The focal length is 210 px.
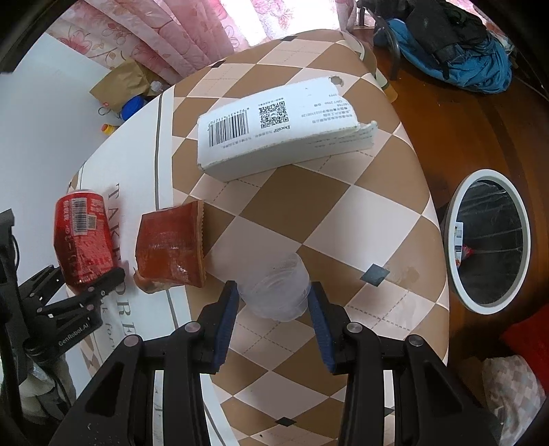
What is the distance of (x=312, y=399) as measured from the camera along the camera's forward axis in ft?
0.406

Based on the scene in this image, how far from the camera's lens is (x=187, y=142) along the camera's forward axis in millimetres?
173

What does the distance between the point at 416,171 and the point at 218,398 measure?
24.7 centimetres

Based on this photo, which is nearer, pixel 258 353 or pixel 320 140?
pixel 320 140

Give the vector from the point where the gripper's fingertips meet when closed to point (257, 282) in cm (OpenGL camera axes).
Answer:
(-1.0, 0.5, -0.5)

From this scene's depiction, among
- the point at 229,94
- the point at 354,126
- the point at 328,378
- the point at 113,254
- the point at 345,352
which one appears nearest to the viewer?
the point at 345,352

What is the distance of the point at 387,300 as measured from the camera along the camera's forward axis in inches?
4.59

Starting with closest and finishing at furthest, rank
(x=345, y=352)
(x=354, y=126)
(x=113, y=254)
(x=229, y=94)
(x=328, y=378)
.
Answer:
(x=345, y=352) → (x=354, y=126) → (x=328, y=378) → (x=229, y=94) → (x=113, y=254)

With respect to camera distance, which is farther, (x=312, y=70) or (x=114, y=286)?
(x=114, y=286)

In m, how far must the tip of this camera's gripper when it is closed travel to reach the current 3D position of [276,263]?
0.019

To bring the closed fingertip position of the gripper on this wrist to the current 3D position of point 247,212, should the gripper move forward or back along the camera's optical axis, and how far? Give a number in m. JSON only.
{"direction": "forward", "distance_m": 0.020}

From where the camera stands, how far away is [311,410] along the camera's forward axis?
0.123 meters

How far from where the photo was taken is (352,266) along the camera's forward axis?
12.6 centimetres

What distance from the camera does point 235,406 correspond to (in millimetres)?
141

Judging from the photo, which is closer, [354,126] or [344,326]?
[344,326]

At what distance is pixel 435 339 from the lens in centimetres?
10.1

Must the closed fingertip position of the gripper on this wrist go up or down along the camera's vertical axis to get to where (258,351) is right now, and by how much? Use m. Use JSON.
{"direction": "down", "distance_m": 0.051}

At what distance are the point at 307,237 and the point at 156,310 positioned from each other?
0.512 ft

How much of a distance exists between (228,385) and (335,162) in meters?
0.197

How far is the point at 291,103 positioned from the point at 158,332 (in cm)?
22.3

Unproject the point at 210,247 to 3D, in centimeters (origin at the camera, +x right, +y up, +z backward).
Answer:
(-4.7, -1.1, -15.7)

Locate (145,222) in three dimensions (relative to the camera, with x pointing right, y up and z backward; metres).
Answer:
(-0.102, 0.009, -0.149)

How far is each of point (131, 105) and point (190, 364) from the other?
1024 mm

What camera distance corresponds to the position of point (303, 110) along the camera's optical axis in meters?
0.106

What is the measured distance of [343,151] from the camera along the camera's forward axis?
0.127 meters

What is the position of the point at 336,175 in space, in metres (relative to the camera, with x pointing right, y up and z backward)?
(0.043, 0.038, -0.132)

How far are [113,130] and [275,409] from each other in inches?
42.49
